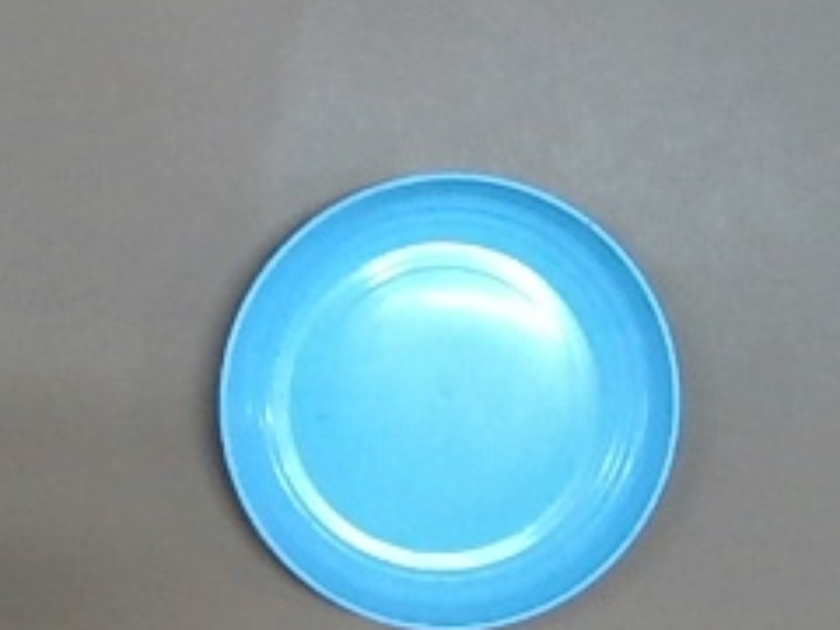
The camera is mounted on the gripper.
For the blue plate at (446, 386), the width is 19.7cm.
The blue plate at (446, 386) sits 59.8cm from the camera.
